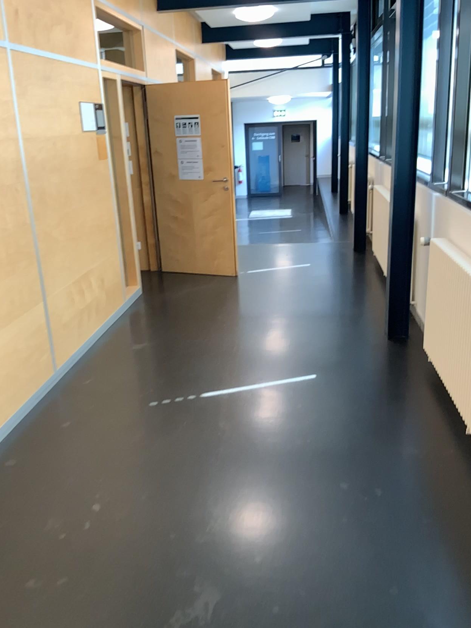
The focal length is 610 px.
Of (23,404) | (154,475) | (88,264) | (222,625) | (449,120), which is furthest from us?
(88,264)

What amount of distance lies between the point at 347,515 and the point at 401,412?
0.99 metres

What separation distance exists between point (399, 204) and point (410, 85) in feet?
2.56

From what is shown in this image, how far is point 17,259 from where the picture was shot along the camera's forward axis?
350cm

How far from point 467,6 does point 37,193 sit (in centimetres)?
302

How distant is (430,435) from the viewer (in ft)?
10.2

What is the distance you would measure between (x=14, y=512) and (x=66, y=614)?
0.71 meters

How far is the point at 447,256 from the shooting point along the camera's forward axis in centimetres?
344

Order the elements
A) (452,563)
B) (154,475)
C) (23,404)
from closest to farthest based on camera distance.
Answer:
(452,563) → (154,475) → (23,404)

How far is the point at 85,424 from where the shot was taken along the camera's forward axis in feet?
11.3

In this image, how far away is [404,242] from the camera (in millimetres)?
4566

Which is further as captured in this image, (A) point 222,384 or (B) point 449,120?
(B) point 449,120

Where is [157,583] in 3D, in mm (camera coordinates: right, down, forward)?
(-285, 983, 2223)

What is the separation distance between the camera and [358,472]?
2842 mm

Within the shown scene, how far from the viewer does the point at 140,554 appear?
2377mm

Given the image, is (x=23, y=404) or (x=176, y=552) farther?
(x=23, y=404)

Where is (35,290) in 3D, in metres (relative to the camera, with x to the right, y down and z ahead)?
(-1.22, -0.14, 3.73)

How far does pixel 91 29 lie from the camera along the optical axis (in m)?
4.82

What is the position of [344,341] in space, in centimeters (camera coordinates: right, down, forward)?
(80, 20, 445)

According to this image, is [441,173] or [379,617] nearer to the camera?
[379,617]

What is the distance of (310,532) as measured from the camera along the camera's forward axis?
2.45 meters

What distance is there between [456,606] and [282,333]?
2806mm

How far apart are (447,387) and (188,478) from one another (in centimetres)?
153
